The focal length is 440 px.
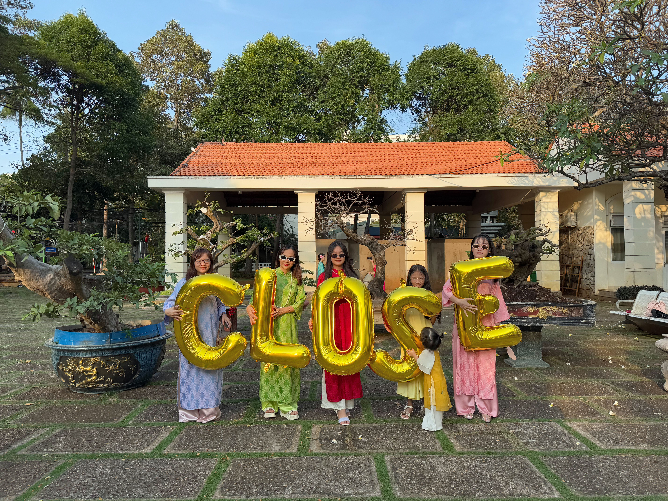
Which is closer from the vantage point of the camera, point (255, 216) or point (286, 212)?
point (286, 212)

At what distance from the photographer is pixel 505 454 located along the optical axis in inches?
117

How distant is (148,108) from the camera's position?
951 inches

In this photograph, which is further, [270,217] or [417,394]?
[270,217]

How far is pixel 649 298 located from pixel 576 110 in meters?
3.78

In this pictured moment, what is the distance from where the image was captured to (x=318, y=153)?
1469cm

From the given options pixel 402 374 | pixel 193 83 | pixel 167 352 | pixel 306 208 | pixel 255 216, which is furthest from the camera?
pixel 193 83

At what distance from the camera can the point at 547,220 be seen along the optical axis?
1271cm

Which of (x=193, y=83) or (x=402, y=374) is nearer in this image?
(x=402, y=374)

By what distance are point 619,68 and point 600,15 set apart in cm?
98

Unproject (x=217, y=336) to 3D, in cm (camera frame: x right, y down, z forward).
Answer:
(-104, 77, 388)

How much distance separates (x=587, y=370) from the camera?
5.10 meters

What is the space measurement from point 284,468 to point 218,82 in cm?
2334

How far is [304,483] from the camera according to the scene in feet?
8.50

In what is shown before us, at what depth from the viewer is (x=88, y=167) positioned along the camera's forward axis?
70.0ft

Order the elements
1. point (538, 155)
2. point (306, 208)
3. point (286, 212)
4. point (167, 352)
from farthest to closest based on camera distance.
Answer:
point (286, 212), point (306, 208), point (538, 155), point (167, 352)

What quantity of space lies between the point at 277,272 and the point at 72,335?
84.8 inches

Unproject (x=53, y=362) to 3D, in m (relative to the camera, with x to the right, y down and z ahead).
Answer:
(-2.72, 1.09, 4.21)

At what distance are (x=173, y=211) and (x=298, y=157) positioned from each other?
14.1 ft

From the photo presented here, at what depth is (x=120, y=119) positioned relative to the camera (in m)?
20.8

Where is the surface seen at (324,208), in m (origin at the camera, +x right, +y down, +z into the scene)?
(-0.24, -1.07, 10.98)

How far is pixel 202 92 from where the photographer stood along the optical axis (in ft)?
90.7

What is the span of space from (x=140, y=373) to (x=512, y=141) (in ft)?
62.9
